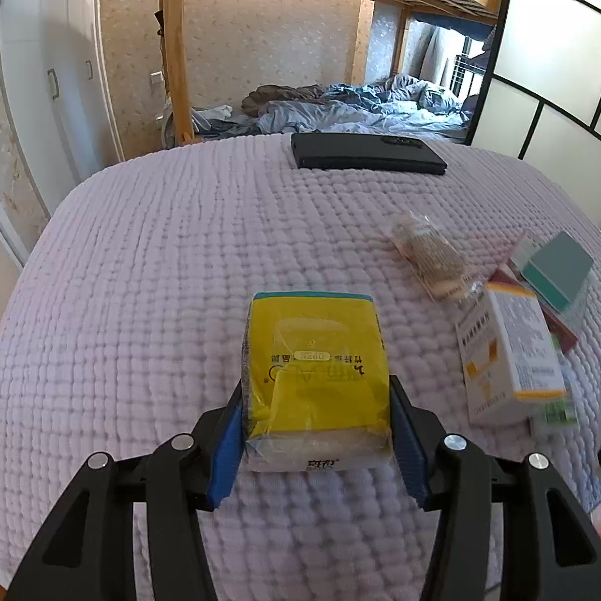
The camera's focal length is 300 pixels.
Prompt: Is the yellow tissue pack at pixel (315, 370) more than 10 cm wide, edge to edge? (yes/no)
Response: No

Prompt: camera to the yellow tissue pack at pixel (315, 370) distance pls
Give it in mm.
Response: Approximately 103 mm

